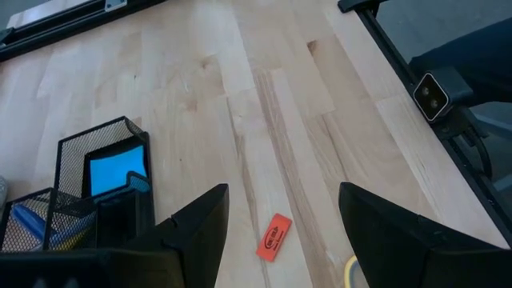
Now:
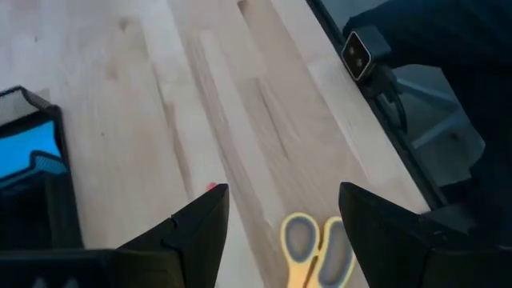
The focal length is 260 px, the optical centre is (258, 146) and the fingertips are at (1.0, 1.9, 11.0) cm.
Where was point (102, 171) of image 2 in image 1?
[178, 193]
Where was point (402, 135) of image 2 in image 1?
[485, 182]
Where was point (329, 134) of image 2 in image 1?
[398, 174]
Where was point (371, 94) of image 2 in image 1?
[447, 135]
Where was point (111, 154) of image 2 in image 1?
[187, 178]
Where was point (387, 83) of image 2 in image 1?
[467, 126]
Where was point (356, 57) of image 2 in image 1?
[430, 98]
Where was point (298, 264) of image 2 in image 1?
out of view
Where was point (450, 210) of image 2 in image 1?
out of view
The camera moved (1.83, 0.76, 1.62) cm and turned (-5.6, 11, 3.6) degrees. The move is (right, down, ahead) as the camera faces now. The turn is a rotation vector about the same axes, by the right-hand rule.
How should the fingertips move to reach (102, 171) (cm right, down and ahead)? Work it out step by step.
Match in image 1: (178, 193)
Lens distortion: small, but the point shifts too little to triangulate reliably
Depth by eye ≈ 29.9 cm
Right of the camera ≈ -18.1 cm
Down from the camera ≈ 2.9 cm
Offset = (right, down, depth) − fingertips = (-18.1, 2.9, 29.9) − (1.0, 1.9, 11.0) = (-19.1, 1.0, 18.9) cm
Between the fingers? no
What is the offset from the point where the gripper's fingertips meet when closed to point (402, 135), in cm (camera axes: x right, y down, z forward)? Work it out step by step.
Match in image 1: (485, 182)
Lens distortion: small
Without the rotation = (485, 182) rotated by (5.6, -11, -3.6) degrees = (409, 142)
Parallax in x = 409 − 402 = 7 px, too small to triangulate
Depth by eye ≈ 28.8 cm
Right of the camera ≈ 16.1 cm
Down from the camera ≈ -1.2 cm
Offset = (right, down, depth) − fingertips = (16.1, -1.2, 28.8) − (1.0, 1.9, 11.0) = (15.1, -3.1, 17.8) cm
Between the fingers? no
